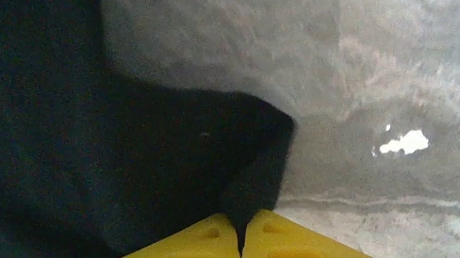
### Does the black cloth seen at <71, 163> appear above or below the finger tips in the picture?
Above.

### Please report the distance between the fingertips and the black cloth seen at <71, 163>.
About 54 mm.

